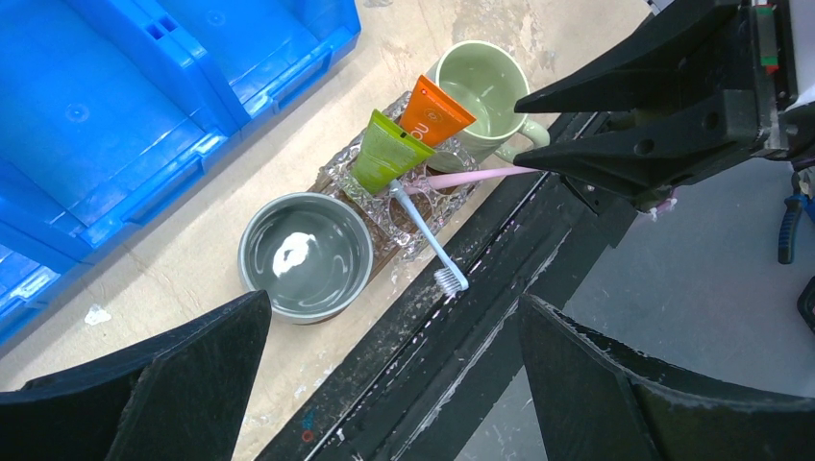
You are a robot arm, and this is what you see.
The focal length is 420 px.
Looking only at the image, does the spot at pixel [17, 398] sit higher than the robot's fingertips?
No.

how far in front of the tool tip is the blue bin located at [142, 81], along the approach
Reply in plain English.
About 0.272 m, forward only.

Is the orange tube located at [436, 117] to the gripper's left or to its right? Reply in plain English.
Pretty sure it's right.

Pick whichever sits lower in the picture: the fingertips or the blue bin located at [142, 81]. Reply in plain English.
The fingertips are lower in the picture.

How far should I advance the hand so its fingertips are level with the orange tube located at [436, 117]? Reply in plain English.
0.168 m from the fingertips.

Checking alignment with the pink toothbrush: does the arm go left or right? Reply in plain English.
For the pink toothbrush, it's right.

